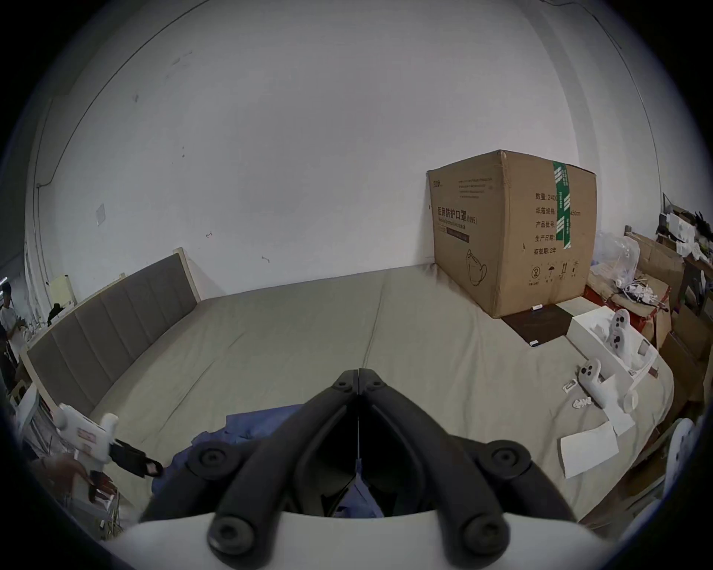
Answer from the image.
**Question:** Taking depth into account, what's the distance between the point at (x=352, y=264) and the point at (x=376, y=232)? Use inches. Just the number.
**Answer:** 8.3

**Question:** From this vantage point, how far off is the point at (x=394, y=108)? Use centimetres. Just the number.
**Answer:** 80.3

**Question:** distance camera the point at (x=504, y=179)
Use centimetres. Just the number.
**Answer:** 40.9

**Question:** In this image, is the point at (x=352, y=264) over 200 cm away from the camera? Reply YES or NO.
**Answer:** NO

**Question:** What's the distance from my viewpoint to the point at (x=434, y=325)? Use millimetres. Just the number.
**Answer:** 594

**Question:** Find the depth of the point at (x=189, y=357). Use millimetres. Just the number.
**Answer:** 582

